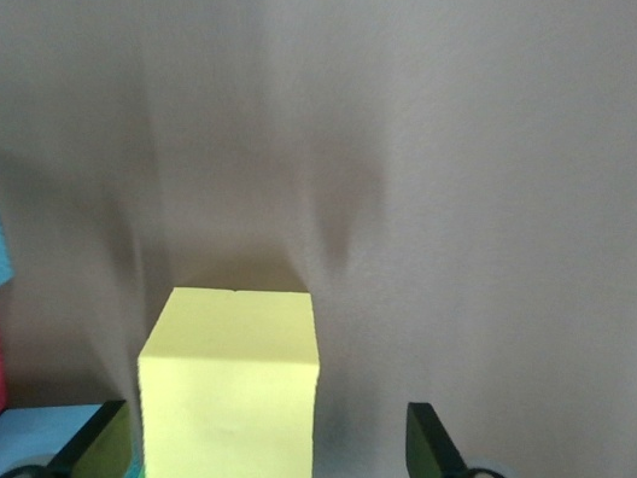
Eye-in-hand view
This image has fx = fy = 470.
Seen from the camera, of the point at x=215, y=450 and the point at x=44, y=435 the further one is the point at x=44, y=435.
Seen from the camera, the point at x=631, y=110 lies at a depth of 0.201 m.
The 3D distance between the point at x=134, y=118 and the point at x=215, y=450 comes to 0.129 m.
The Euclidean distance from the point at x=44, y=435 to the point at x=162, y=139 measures 0.141 m.
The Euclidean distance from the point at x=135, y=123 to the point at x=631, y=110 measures 0.204 m.
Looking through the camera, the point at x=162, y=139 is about 0.188 m away.
